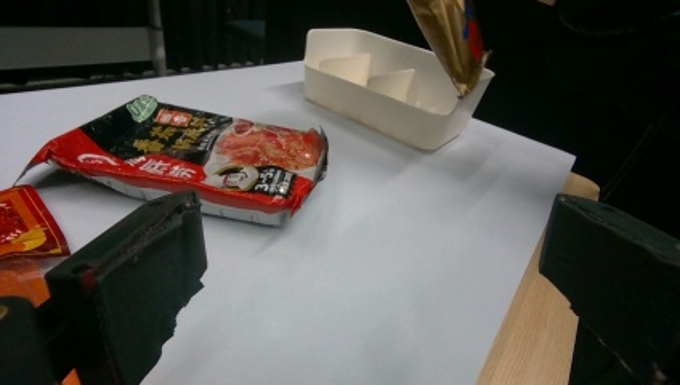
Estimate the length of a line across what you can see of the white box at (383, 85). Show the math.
Actual size ≈ 23.8 cm
Opposite edges: (304, 59), (470, 114)
Apparent size = √((470 − 304)² + (114 − 59)²) = 175 px
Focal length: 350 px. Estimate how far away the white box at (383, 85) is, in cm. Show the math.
Distance from the camera = focal length × actual size ÷ apparent size = 350 × 23.8 ÷ 175 = 47.6 cm
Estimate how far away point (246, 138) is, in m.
0.31
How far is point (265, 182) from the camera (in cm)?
25.0
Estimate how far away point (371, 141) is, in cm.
42.9
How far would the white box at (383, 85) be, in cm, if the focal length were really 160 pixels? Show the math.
Distance from the camera = focal length × actual size ÷ apparent size = 160 × 23.8 ÷ 175 = 21.8 cm
